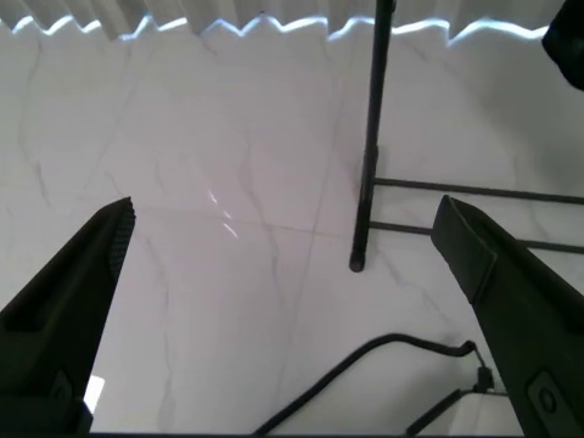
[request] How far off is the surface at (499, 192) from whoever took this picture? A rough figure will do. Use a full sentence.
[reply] Along the camera's viewing axis, the surface at (499, 192) is 110 cm out.
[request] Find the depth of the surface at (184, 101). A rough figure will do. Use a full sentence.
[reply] The distance between the lens and the surface at (184, 101) is 129 cm.
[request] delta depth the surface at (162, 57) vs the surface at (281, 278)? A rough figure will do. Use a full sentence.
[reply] The camera's distance to the surface at (162, 57) is greater than its distance to the surface at (281, 278) by 35 cm.
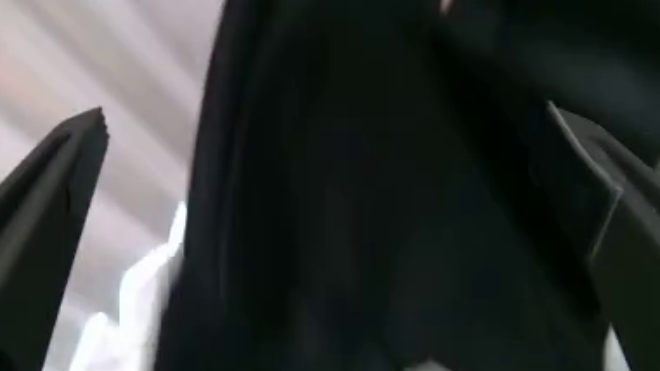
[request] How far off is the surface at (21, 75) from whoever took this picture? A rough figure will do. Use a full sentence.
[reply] Along the camera's viewing axis, the surface at (21, 75) is 105 cm out.
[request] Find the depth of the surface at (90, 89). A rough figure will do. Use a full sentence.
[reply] The distance between the lens and the surface at (90, 89) is 120 cm.
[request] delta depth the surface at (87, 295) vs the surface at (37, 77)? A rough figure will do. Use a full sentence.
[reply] The camera's distance to the surface at (87, 295) is greater than its distance to the surface at (37, 77) by 27 cm.
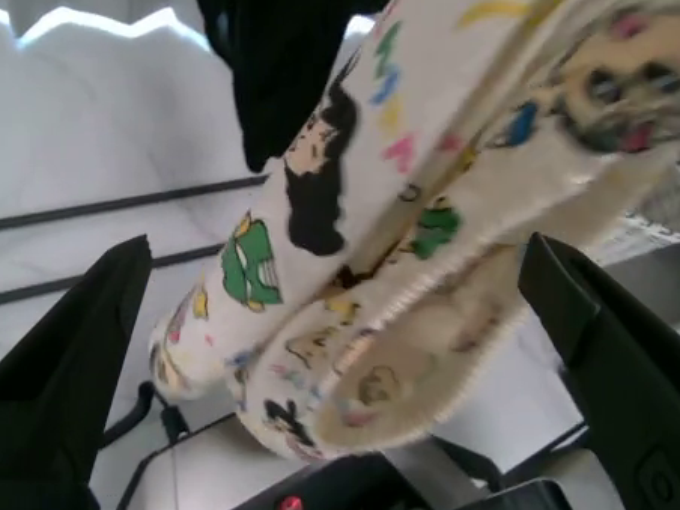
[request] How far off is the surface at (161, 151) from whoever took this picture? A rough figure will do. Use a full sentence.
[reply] Along the camera's viewing axis, the surface at (161, 151) is 99 cm out.
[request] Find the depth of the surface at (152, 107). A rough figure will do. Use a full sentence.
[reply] The distance between the lens and the surface at (152, 107) is 104 cm.
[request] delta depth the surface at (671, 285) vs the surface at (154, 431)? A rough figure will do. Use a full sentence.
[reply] The camera's distance to the surface at (671, 285) is greater than its distance to the surface at (154, 431) by 69 cm.
